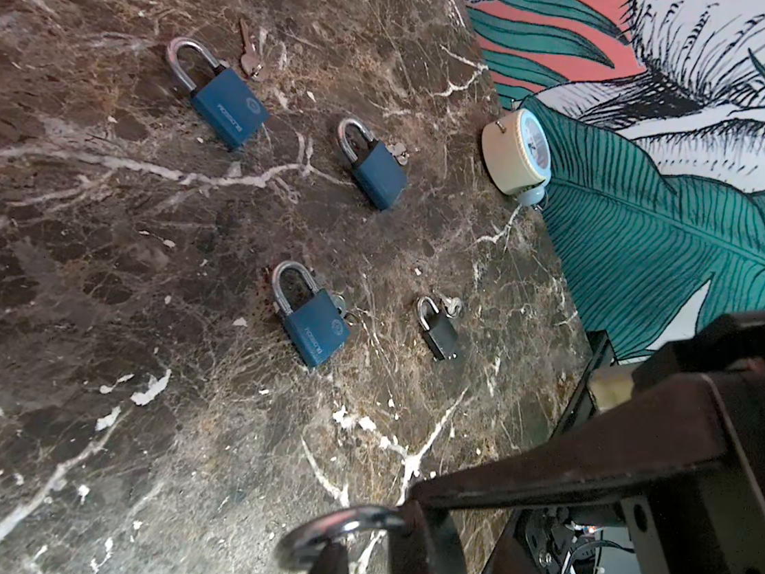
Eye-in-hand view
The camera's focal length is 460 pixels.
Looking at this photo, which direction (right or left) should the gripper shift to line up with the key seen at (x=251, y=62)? left
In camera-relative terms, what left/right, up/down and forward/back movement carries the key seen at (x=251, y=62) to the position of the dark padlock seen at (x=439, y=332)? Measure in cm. right: 13.3; down: 17.8; forward: 7.7
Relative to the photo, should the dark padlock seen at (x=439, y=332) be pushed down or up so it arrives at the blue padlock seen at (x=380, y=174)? up
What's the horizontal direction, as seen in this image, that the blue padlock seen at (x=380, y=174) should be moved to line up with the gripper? right
